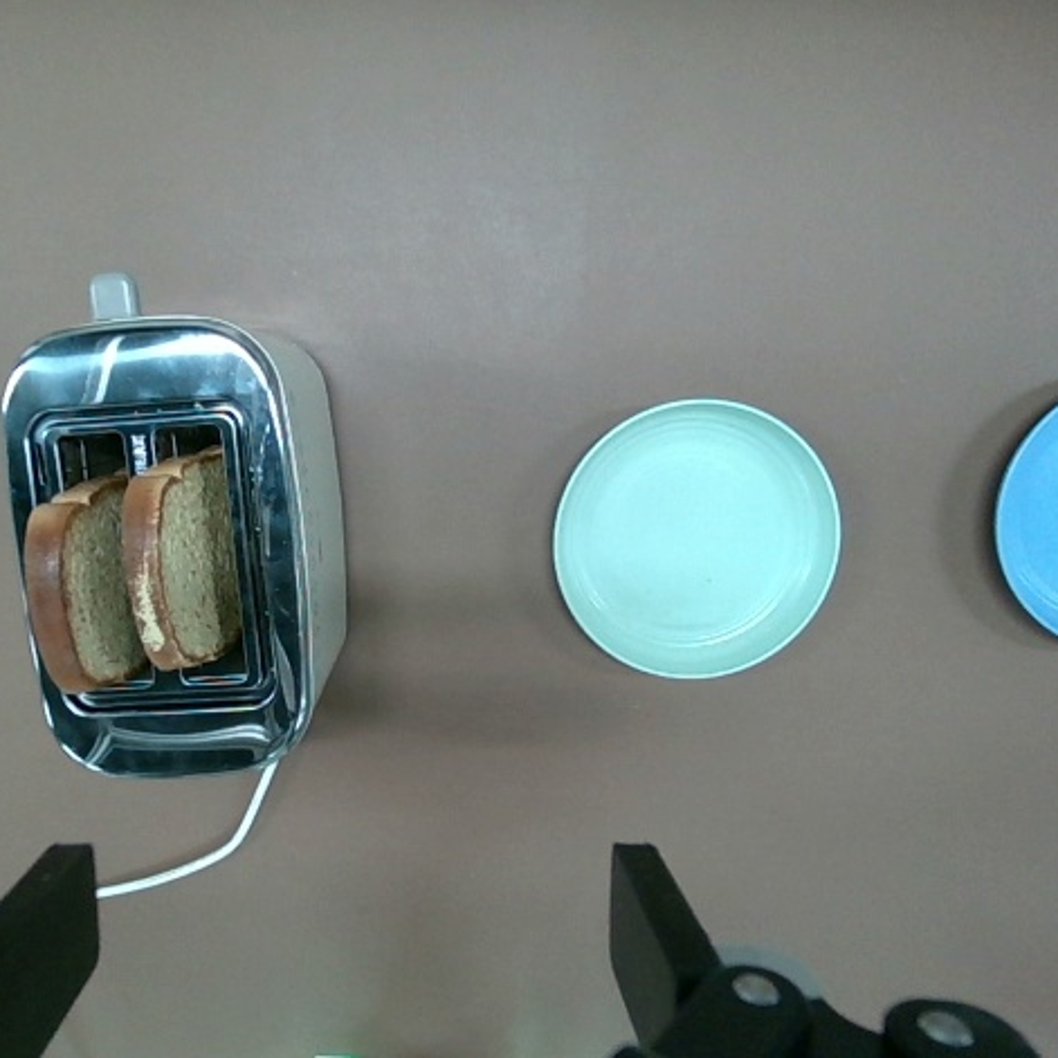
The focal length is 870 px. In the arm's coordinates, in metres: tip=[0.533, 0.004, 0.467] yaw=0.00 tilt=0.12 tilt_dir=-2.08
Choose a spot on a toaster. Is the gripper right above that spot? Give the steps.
Toaster: at (117, 394)
Where the gripper would land: (435, 490)
Gap right in the image ≈ -0.155 m
Gap up in the image ≈ 0.078 m
Image right, in the arm's axes = (cos(yaw), sin(yaw)) = (cos(0.00), sin(0.00)) = (1.000, 0.000)
Image up, in the arm's axes = (-sin(yaw), cos(yaw)) = (0.000, 1.000)
Move = gap right × image right + gap up × image up = -0.155 × (1.000, 0.000) + 0.078 × (0.000, 1.000) = (-0.155, 0.078) m
Target = tip + move = (0.533, 0.004) + (-0.155, 0.078) = (0.378, 0.082) m
Distance to move = √((-0.155)² + 0.078²) = 0.174 m
Lined up (within 0.02 m)? 0.174 ≥ 0.02, so no
